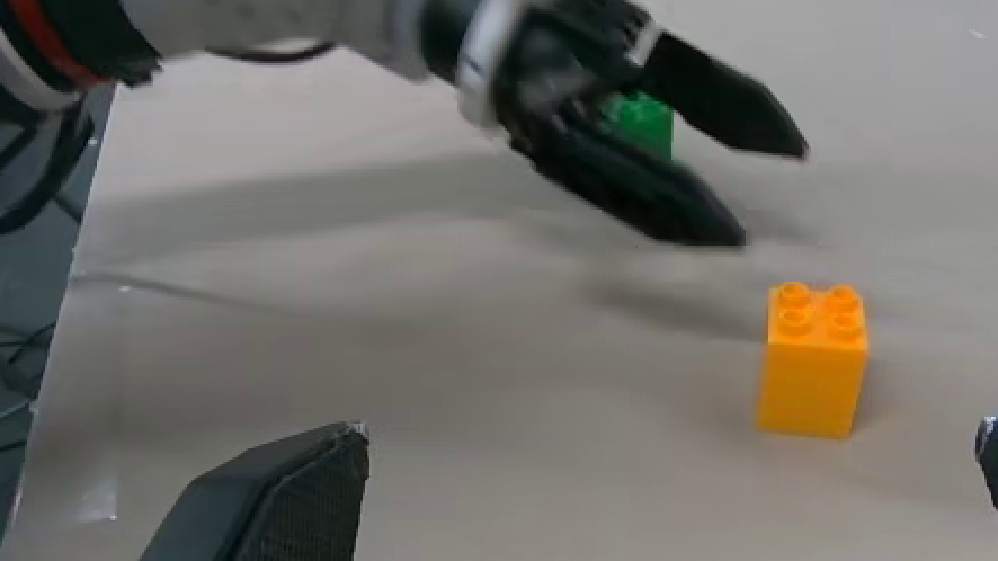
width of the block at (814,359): 3.1cm
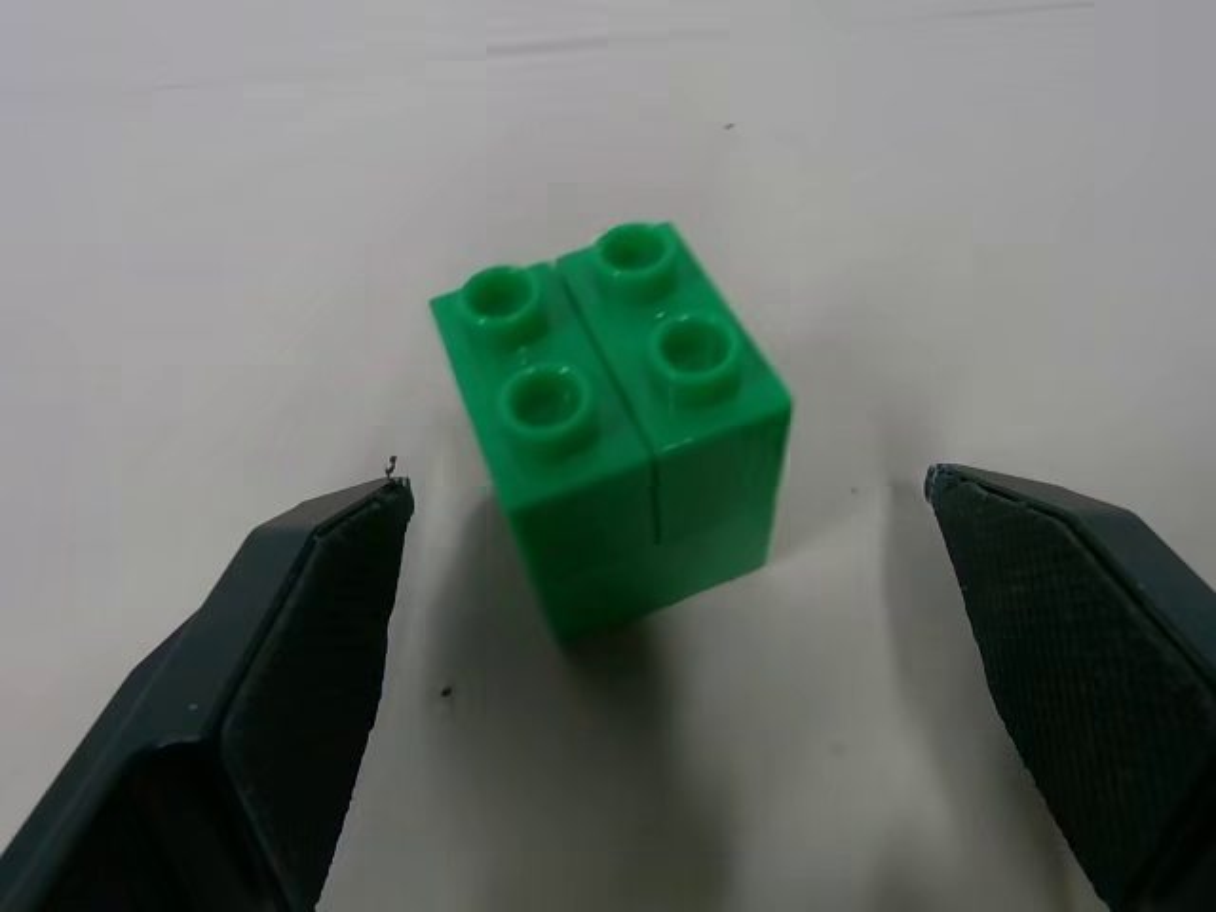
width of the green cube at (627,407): 3.2cm
